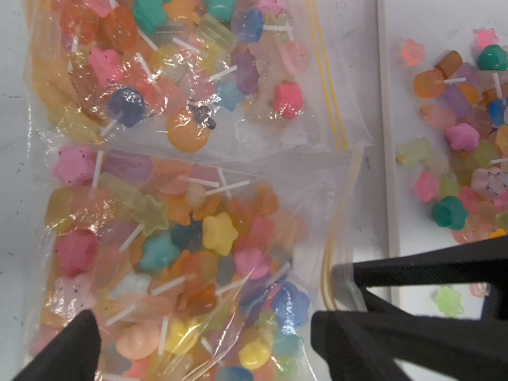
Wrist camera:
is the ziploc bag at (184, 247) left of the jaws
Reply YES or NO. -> YES.
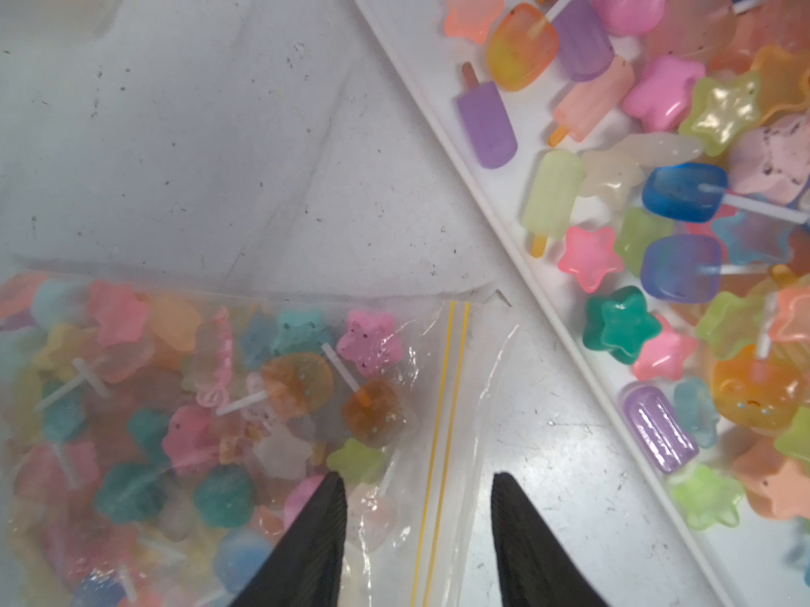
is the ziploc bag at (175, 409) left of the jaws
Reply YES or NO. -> YES.
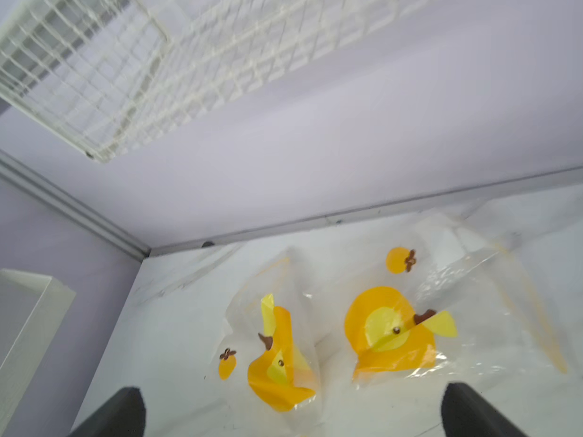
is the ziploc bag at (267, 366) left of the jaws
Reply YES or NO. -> YES.
